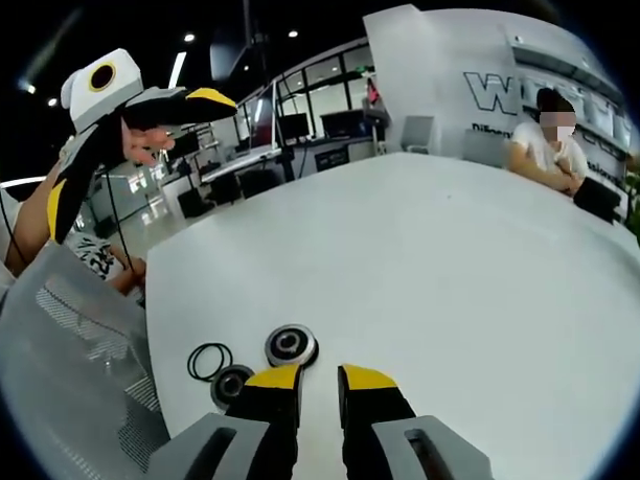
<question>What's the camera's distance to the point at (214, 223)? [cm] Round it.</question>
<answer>About 51 cm</answer>
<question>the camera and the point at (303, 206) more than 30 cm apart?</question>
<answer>Yes</answer>
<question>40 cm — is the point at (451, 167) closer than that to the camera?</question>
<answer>No</answer>
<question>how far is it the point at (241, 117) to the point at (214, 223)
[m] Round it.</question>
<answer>About 5.39 m</answer>
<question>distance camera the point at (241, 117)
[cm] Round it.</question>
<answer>About 465 cm</answer>
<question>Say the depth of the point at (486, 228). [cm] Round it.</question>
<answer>About 30 cm</answer>
